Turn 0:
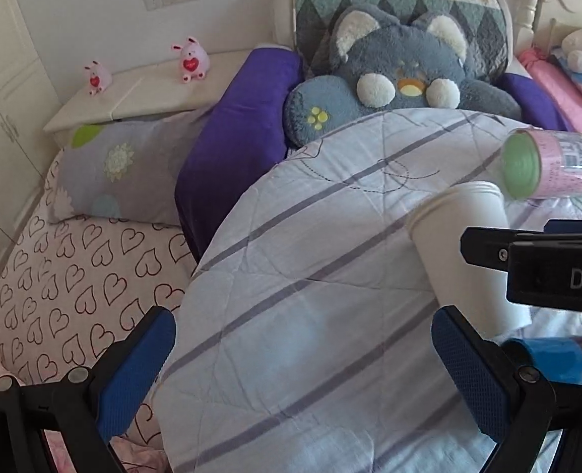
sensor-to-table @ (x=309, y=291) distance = 21.5cm
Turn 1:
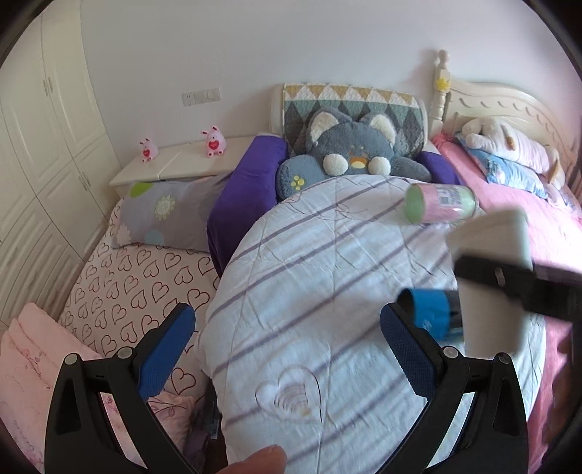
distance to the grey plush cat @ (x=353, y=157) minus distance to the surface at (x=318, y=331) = 58.0cm
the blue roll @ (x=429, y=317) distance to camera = 17.3cm
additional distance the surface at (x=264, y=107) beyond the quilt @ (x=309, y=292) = 79.7cm
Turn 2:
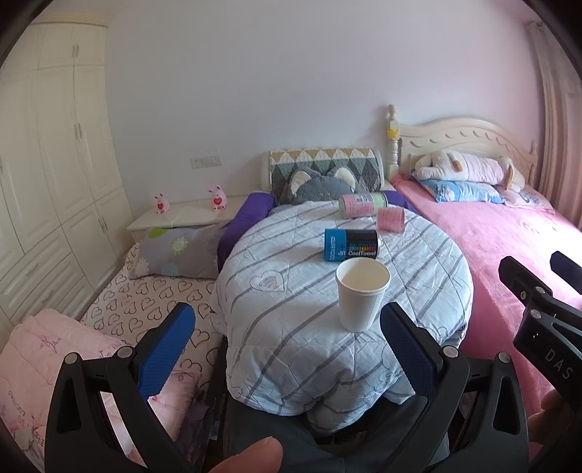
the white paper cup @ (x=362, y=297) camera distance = 25.4cm
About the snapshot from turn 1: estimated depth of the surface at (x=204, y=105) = 107.9cm
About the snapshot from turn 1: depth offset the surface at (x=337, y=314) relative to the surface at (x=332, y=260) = -5.3cm
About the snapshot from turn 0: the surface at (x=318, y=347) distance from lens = 19.1cm
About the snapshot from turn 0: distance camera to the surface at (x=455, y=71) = 64.8cm
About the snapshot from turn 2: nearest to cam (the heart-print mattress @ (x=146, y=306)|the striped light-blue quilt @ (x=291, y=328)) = The striped light-blue quilt
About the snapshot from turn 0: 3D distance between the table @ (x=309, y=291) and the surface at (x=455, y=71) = 75.9cm
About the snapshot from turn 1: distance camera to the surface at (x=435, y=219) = 30.6cm
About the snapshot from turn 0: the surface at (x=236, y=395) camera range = 17.7cm
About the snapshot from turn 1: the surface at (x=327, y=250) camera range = 31.0cm
